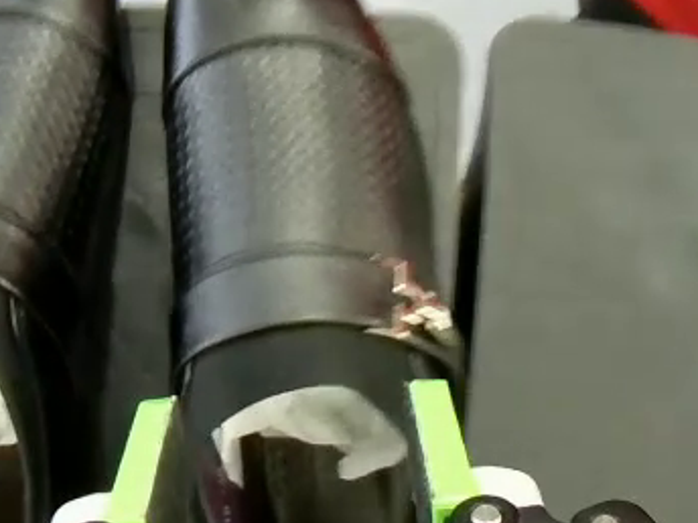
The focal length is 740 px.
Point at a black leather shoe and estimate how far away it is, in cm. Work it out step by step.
Position in the image: (297, 167)
Edge pixels: (177, 303), (432, 264)
Apparent span = √((432 - 177)² + (303 - 264)²) = 258 px
True span ≈ 7.4 cm
Depth = focal length × true span / apparent span = 740 × 7.4 / 258 = 21.2 cm
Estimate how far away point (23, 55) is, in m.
0.23
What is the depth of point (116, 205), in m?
0.27
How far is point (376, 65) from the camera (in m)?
0.24
